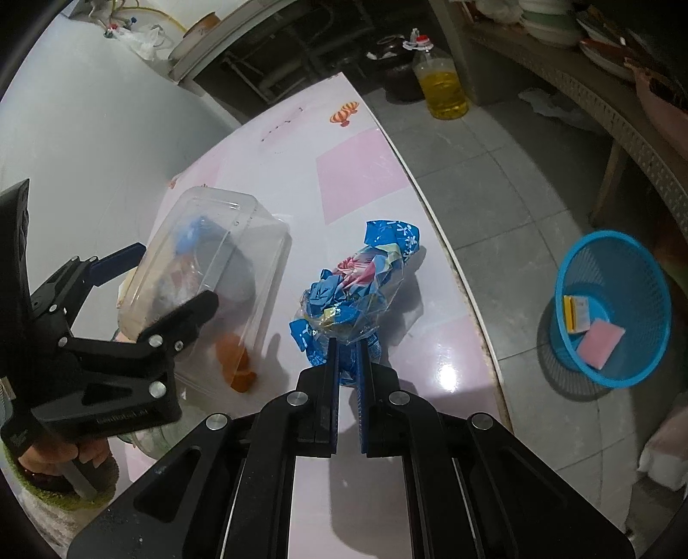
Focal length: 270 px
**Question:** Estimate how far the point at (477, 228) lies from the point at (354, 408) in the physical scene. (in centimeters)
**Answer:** roughly 61.4 cm

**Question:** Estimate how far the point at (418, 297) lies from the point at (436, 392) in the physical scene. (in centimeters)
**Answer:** roughly 5.4 cm

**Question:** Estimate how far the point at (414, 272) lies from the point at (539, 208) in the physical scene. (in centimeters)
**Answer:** roughly 62.5 cm

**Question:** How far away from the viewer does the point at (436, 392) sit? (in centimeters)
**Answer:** roughly 12.3 cm

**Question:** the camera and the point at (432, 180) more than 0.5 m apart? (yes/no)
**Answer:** yes

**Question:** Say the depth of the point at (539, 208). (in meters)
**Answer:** roughly 0.543 m

